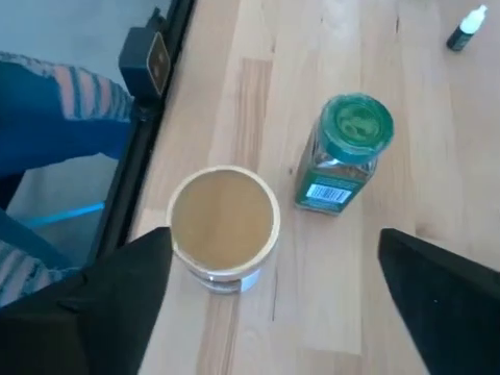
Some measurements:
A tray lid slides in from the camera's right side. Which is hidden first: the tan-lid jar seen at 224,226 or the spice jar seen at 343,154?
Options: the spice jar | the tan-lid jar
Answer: the spice jar
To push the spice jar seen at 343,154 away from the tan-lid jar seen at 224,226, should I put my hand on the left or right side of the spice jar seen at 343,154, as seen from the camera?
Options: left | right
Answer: left
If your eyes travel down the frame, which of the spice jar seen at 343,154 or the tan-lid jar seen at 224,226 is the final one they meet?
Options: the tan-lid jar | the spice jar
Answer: the tan-lid jar
